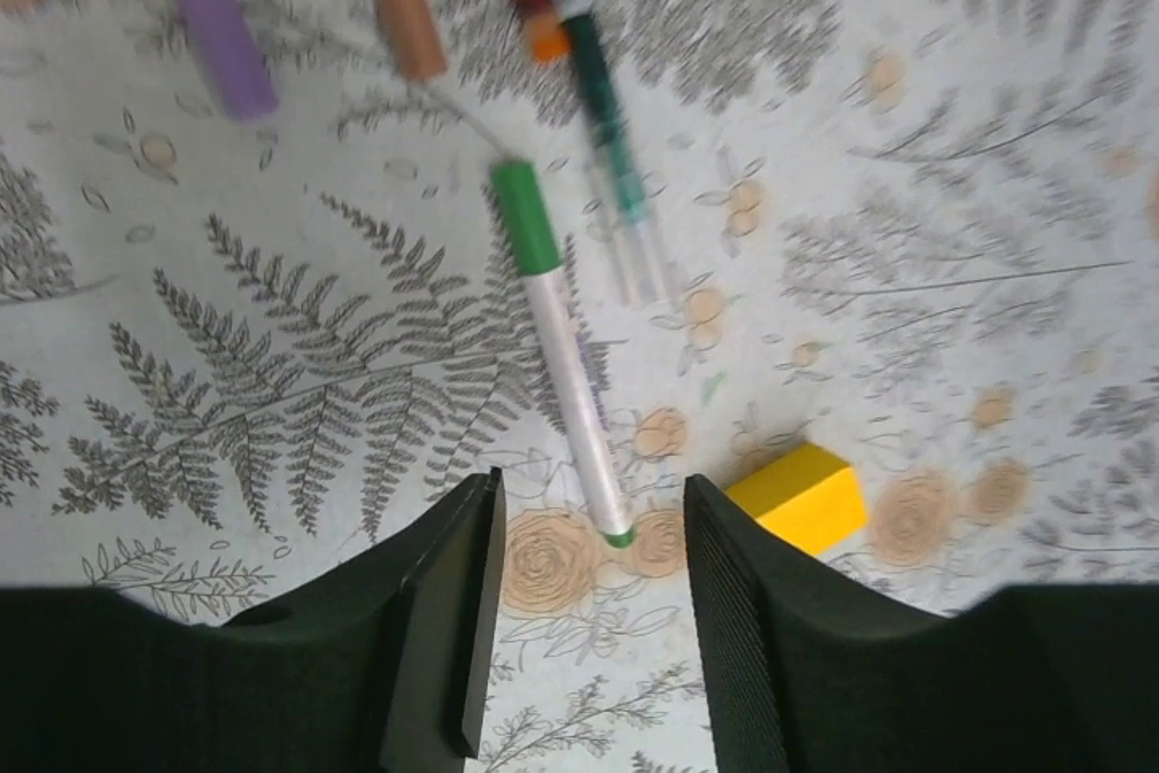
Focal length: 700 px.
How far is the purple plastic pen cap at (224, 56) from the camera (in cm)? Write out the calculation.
True size ≈ 1.4 cm
Edge pixels: (202, 65), (257, 43)
Size in pixels = √((257 − 202)² + (65 − 43)²) = 59 px
Depth = focal length × true size ÷ size in pixels = 700 × 1.4 ÷ 59 = 16.6 cm
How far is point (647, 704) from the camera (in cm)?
25.6
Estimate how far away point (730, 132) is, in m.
0.21
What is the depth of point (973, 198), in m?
0.24
